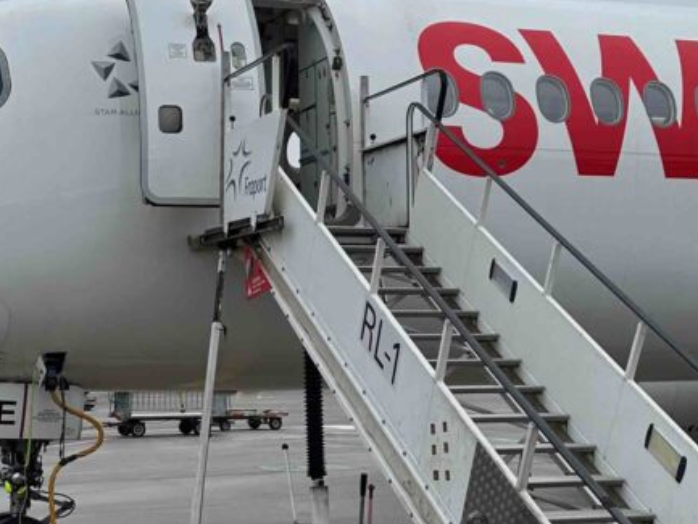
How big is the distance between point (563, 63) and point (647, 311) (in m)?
1.92

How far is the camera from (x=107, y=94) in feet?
29.1

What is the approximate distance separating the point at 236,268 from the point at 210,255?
7.6 inches

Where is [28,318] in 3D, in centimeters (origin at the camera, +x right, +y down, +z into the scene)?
(-205, 36, 867)

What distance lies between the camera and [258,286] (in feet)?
26.4

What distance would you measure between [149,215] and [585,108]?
3.28 m

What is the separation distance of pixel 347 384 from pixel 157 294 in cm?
225

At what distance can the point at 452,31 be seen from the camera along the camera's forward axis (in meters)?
9.74

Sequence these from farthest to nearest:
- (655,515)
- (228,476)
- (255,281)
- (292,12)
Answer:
(228,476) → (292,12) → (255,281) → (655,515)

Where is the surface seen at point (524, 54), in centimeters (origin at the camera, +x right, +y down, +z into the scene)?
(126, -149, 983)

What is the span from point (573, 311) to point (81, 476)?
1397 cm

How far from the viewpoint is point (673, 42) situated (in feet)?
34.5

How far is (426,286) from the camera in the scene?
6.45 metres

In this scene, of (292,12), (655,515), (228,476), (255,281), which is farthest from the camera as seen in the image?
(228,476)

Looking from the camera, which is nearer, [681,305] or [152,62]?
[152,62]

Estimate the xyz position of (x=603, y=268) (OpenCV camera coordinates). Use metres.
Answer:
(1.83, 0.05, 9.74)

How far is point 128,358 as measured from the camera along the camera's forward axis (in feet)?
30.3

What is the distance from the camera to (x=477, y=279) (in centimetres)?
748

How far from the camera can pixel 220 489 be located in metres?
19.6

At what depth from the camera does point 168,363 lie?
941cm

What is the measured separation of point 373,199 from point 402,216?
1.51 feet

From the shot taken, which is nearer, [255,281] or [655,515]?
[655,515]
